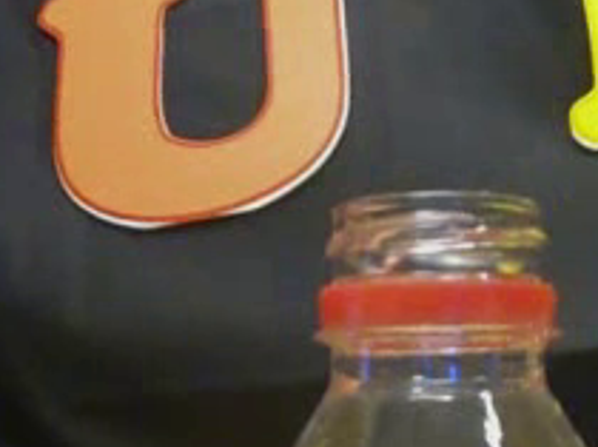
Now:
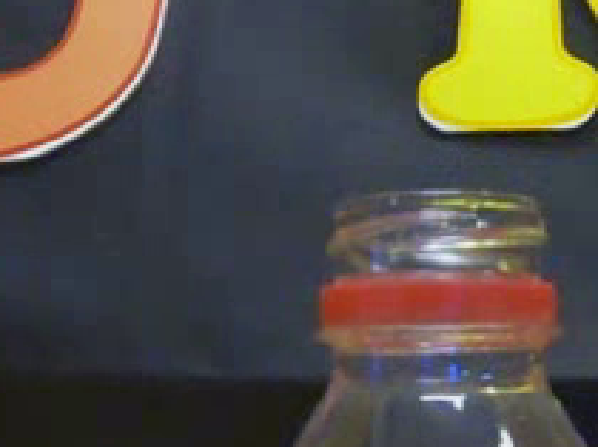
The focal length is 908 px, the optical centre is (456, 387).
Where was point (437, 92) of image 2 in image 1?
[585, 120]
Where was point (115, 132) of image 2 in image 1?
[326, 178]
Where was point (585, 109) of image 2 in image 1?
out of view
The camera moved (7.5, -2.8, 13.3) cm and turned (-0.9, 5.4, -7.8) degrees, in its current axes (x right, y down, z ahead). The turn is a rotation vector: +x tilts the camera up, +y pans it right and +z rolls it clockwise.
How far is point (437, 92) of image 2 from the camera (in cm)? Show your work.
Same point in image 1: (585, 120)
Lens distortion: too large to triangulate
Depth by eye ≈ 48.1 cm
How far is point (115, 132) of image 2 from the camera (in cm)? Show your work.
Same point in image 1: (326, 178)
Lens distortion: too large to triangulate
Depth by eye ≈ 48.5 cm
